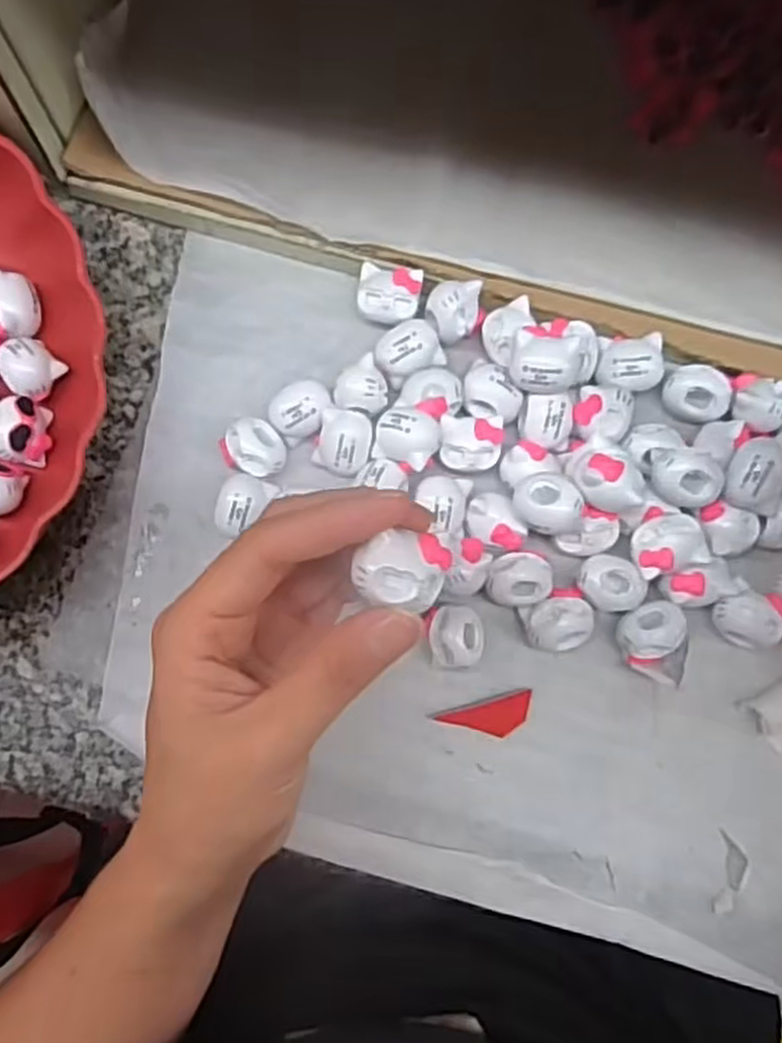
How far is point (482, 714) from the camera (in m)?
0.309
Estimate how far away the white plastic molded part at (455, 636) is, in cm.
30.9
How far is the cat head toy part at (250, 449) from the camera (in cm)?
32.0
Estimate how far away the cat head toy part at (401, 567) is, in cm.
21.3
